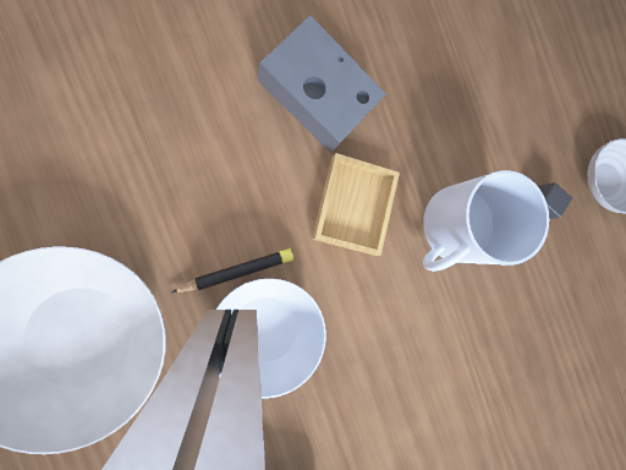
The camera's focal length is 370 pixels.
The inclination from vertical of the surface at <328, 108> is 90 deg.
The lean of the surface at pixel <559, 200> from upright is 90 deg.
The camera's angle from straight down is 12 deg.
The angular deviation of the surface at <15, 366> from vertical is 61 deg.
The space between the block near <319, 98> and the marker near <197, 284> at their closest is 4.6 in.
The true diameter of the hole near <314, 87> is 0.9 in.
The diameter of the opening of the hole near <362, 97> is 0.6 in.
